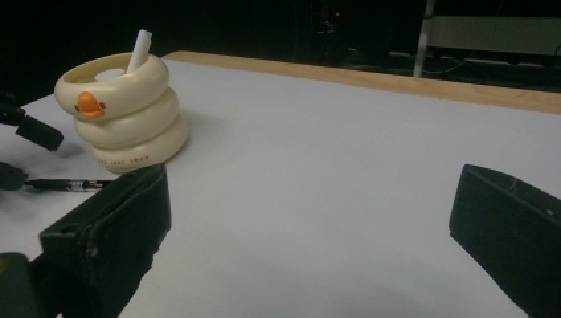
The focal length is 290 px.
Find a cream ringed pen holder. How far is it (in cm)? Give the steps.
Pixel: (123, 109)
Endpoints: (76, 129), (174, 94)
Apparent size = √((174 - 76)² + (129 - 94)²) = 104 px
True size ≈ 9.6 cm
Distance from the camera = focal length · true size / apparent size = 290 · 9.6 / 104 = 26.8 cm
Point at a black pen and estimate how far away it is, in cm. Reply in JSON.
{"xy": [54, 184], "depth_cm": 28.8}
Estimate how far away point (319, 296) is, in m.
0.18
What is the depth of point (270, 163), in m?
0.29
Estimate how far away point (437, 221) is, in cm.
21.2
